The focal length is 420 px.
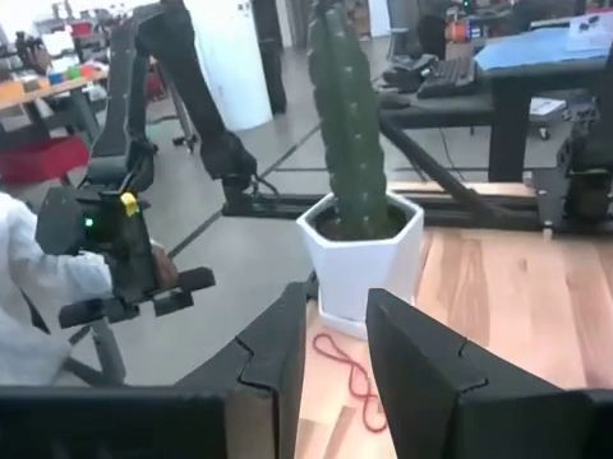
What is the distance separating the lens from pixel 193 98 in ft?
2.288

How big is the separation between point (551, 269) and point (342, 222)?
31.2 cm

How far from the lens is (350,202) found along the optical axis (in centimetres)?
45.5

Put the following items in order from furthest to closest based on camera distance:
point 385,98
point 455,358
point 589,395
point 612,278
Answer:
point 385,98 → point 612,278 → point 455,358 → point 589,395

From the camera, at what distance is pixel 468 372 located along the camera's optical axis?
64 millimetres

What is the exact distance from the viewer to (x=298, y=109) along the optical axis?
515.3 centimetres

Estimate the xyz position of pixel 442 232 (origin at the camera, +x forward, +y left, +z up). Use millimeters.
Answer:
(690, -224, -6)

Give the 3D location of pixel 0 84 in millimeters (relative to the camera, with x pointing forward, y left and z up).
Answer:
(2612, 1967, 932)

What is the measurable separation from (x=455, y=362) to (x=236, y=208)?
0.816 m

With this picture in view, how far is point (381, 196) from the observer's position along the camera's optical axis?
465 millimetres

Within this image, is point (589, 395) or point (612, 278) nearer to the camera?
point (589, 395)

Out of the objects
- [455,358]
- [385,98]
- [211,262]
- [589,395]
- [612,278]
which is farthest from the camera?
[211,262]

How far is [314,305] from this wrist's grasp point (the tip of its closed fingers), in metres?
0.473

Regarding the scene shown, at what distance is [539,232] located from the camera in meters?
0.645

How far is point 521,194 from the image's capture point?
2.426 ft

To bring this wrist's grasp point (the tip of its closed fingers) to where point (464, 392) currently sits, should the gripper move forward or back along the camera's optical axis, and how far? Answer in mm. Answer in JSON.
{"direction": "back", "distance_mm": 50}

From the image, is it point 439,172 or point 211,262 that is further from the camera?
point 211,262

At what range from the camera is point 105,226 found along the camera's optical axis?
17.95 inches

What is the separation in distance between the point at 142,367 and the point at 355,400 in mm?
1555

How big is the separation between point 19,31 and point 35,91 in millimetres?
1449

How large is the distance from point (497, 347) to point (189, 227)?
264.1 cm

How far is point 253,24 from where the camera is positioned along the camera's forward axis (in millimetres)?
4330

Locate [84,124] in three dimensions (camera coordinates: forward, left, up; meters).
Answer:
(3.473, 1.881, 0.893)

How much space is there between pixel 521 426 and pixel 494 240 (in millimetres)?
658

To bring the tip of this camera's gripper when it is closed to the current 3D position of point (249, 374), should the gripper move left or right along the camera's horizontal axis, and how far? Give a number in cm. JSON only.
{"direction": "left", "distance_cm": 1.7}

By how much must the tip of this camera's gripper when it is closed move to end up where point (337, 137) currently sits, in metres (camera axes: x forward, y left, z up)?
(0.323, -0.024, 0.115)
